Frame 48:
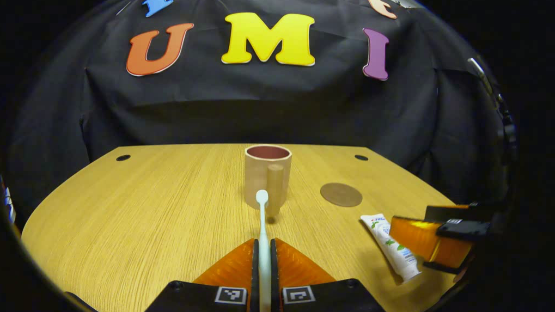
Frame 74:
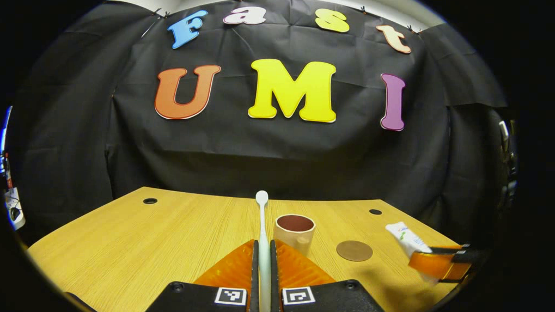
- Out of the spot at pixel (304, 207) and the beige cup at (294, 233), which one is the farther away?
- The spot at pixel (304, 207)
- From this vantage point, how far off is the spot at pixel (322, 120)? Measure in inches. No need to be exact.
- ~25 inches
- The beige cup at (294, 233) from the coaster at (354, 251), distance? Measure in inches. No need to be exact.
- ~7 inches
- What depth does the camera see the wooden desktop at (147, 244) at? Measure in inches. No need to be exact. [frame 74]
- ~9 inches
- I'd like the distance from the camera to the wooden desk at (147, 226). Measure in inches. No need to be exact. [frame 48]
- ~7 inches
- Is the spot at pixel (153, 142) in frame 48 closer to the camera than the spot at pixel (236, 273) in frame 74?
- No
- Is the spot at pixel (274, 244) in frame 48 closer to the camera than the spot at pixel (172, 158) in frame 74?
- Yes
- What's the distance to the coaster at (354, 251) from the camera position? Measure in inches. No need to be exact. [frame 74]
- ~12 inches
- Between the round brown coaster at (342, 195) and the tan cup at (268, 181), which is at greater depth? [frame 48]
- The round brown coaster
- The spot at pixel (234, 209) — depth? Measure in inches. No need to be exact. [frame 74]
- ~20 inches
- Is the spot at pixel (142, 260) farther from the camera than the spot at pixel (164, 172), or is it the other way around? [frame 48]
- The spot at pixel (164, 172)
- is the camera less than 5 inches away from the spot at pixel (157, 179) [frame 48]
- No
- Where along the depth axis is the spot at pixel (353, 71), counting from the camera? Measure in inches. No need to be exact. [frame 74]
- ~24 inches
